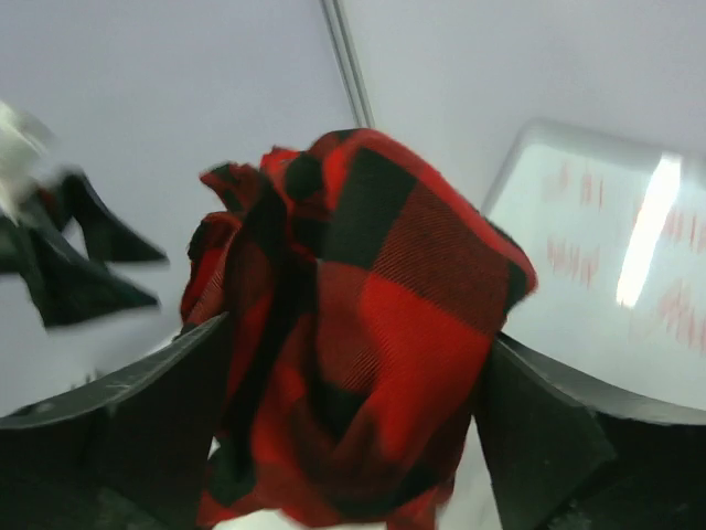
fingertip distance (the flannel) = 0.043 m
